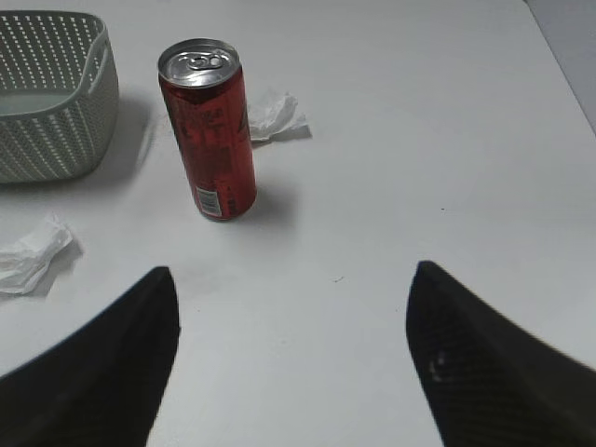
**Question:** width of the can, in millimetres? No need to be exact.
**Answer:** ~53 millimetres

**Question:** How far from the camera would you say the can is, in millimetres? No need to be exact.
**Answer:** ~315 millimetres

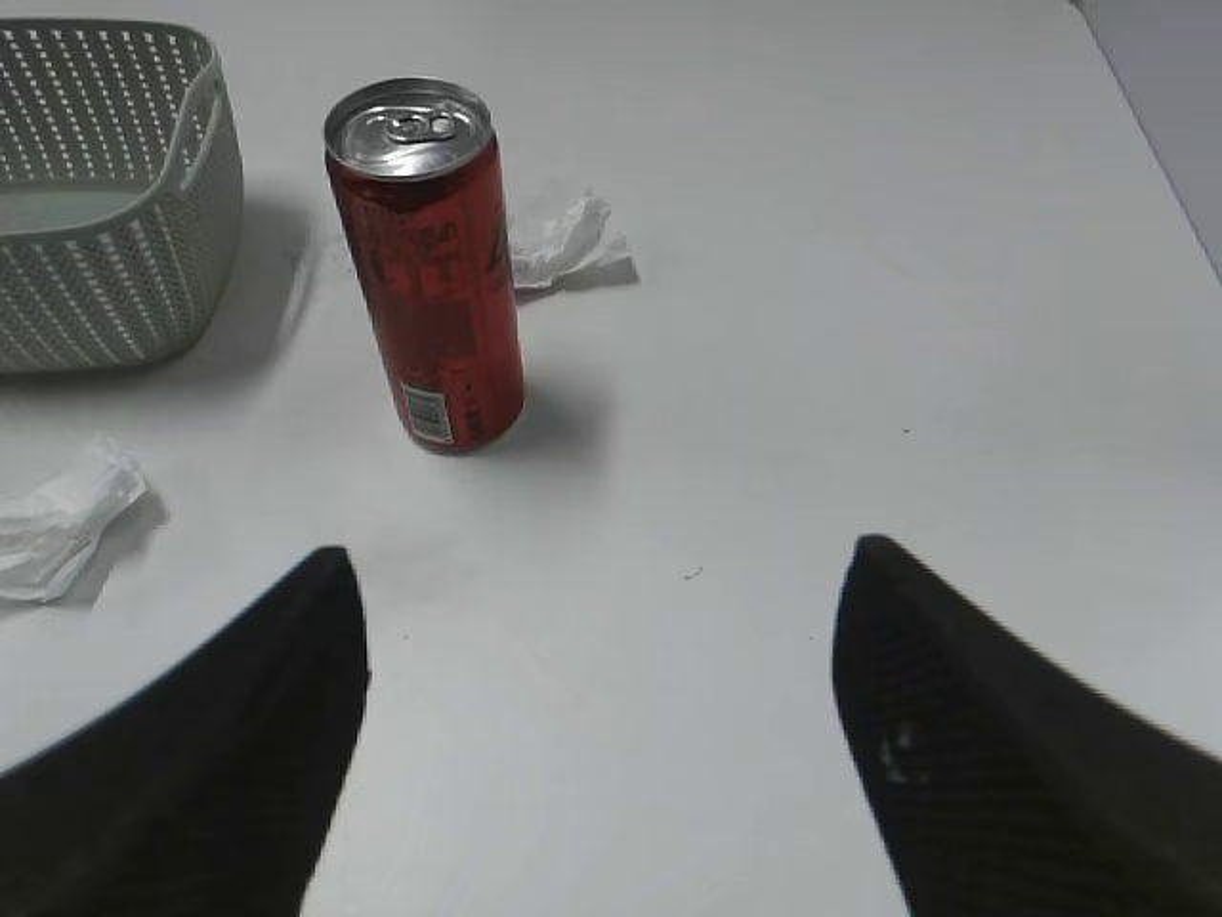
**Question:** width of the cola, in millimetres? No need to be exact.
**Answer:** ~54 millimetres

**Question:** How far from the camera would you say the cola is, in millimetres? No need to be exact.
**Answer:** ~314 millimetres

